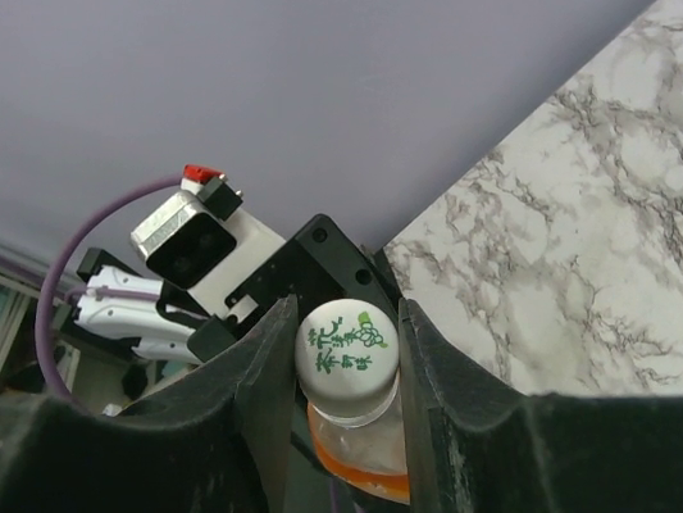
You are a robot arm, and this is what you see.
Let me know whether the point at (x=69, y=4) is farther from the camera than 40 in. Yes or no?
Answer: no
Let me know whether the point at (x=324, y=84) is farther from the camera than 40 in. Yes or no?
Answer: no
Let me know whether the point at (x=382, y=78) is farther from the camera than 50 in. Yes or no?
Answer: no
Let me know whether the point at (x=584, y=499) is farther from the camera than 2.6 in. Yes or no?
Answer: no
